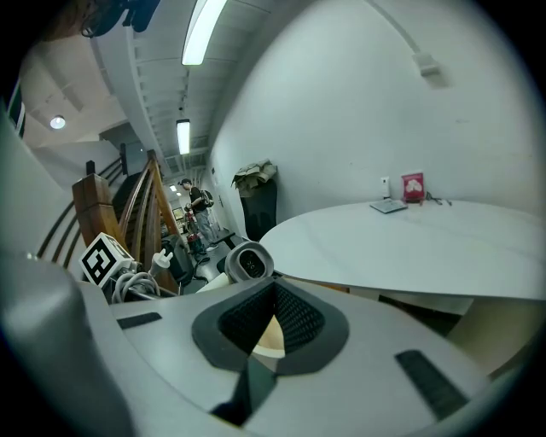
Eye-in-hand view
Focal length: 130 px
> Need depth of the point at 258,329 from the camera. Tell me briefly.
The depth of the point at 258,329 is 8.3 centimetres.
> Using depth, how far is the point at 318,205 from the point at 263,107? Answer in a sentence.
The point at 318,205 and the point at 263,107 are 97.4 centimetres apart.
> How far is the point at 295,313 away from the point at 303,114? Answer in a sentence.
The estimated distance from the point at 303,114 to the point at 295,313 is 97.5 centimetres.
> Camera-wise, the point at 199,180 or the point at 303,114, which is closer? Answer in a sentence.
Between the point at 199,180 and the point at 303,114, the one more in the foreground is the point at 303,114.
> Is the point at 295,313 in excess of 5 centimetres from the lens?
yes
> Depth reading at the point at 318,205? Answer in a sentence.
The camera's distance to the point at 318,205 comes out to 88.1 centimetres.
